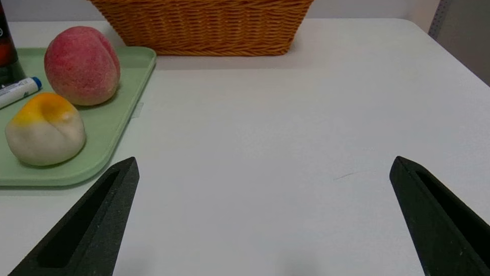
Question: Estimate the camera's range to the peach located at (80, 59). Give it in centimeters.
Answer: 31.0

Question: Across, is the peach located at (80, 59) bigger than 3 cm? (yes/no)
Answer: Yes

